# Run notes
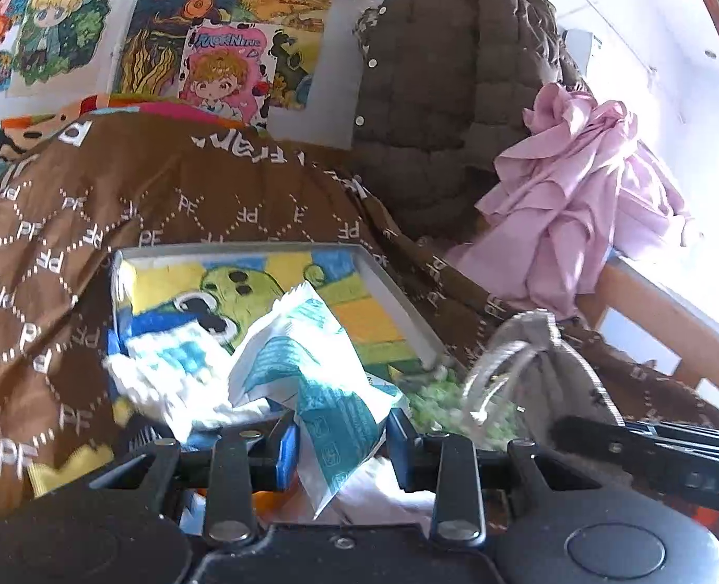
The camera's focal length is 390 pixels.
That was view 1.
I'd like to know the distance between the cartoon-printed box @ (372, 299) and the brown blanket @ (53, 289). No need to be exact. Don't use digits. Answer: forty-two centimetres
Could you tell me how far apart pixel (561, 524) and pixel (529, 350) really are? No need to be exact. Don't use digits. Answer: sixteen centimetres
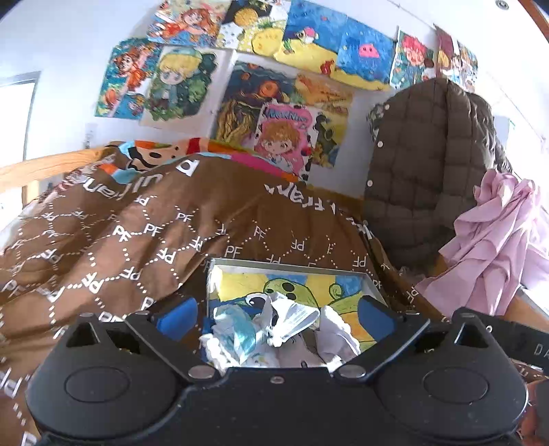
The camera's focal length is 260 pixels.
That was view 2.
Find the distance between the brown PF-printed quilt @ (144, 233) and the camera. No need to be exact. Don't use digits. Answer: forty-four centimetres
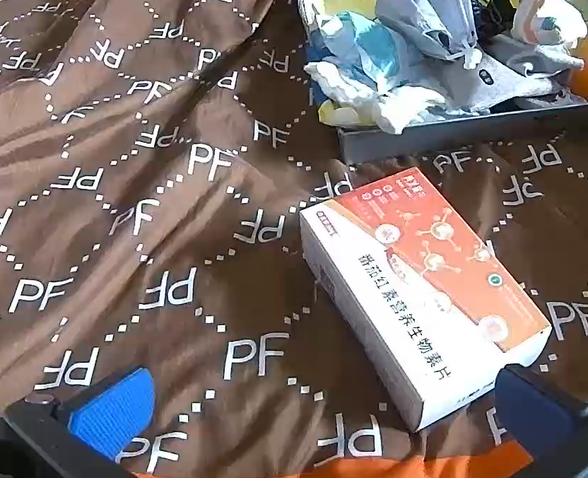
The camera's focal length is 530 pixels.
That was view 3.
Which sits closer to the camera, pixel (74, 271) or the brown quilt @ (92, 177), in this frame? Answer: pixel (74, 271)
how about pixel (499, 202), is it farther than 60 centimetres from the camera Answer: nope
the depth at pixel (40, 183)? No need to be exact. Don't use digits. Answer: thirty-four centimetres
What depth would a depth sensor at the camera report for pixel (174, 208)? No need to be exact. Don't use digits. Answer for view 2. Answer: fifty-two centimetres
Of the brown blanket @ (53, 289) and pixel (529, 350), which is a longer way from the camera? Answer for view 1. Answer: the brown blanket @ (53, 289)
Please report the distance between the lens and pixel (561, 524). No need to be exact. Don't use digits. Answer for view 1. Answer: five centimetres
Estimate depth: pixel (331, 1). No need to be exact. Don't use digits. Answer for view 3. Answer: fifty-five centimetres
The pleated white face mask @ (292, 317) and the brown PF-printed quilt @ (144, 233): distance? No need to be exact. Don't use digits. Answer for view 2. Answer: thirty-one centimetres
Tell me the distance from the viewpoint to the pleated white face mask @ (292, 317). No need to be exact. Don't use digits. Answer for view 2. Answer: thirty-five centimetres
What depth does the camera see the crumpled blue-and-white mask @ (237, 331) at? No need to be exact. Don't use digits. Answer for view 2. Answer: thirty-four centimetres
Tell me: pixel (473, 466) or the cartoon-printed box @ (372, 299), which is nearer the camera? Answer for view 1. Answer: pixel (473, 466)
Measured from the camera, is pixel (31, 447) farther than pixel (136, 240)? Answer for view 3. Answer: nope
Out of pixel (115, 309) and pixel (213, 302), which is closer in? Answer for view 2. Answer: pixel (115, 309)
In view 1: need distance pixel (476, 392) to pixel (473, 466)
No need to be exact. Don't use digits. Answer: twelve centimetres
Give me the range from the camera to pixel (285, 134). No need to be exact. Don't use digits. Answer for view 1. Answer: one hundred four centimetres
